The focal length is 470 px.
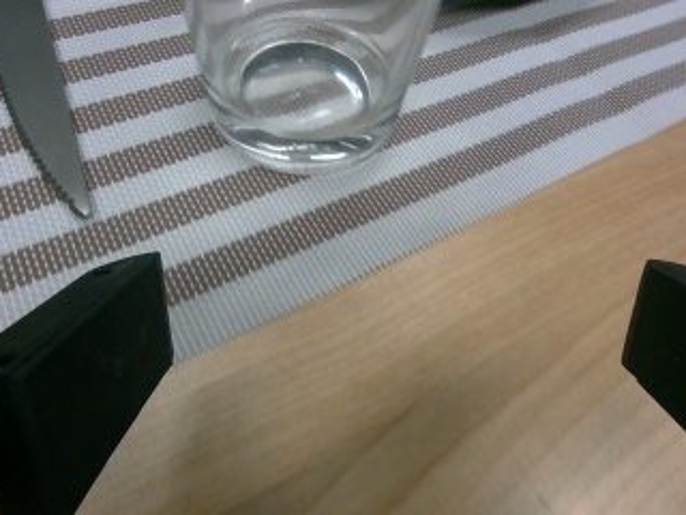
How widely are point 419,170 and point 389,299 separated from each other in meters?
0.049

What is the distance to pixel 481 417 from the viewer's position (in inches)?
4.77

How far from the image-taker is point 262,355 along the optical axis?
12.3cm

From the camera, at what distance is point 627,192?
0.534 feet

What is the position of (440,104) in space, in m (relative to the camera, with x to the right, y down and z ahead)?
(0.037, -0.057, 0.173)

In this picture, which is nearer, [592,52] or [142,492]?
[142,492]

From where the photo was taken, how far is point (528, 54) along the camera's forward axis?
0.192m

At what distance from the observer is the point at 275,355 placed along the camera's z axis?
123mm

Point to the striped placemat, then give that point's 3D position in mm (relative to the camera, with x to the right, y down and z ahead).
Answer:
(498,129), at (57, -47, 170)

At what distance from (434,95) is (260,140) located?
0.069 meters

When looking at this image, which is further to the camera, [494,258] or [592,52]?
[592,52]

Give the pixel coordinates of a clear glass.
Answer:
[307, 74]

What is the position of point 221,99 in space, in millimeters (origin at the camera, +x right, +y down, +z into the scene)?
(-42, -54, 161)

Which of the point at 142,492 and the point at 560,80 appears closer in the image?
the point at 142,492

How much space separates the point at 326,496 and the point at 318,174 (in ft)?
0.306

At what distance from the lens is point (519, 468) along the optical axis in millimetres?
116

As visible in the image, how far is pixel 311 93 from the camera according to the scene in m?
0.168

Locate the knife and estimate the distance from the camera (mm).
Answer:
[33,97], 151 mm

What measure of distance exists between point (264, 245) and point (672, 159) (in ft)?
0.512

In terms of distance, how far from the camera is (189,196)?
0.468 ft
